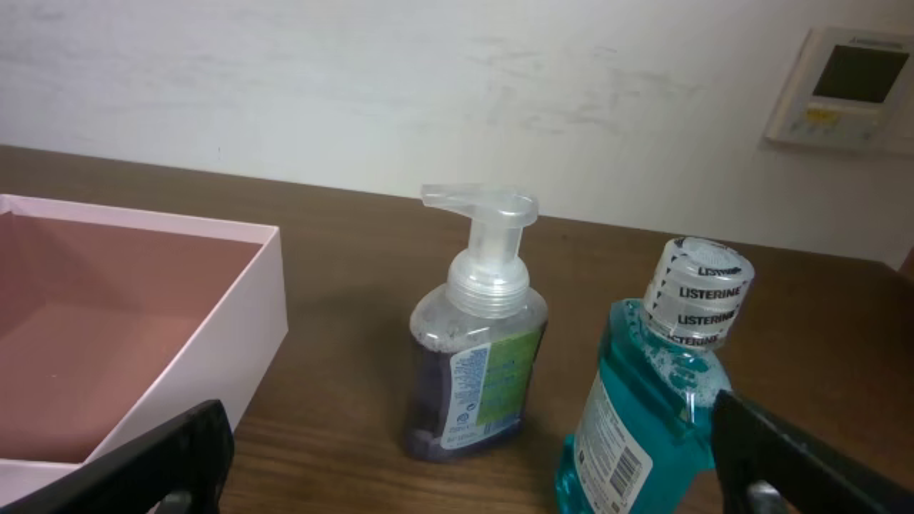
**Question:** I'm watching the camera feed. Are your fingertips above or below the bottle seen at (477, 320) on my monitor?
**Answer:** The fingertips appear below the bottle seen at (477, 320) in the picture.

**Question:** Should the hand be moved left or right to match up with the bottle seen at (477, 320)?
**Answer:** I'd say right.

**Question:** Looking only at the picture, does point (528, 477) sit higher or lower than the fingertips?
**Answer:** In the picture, point (528, 477) appears lower than the fingertips.

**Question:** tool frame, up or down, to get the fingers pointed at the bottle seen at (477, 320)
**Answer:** You'd move down.

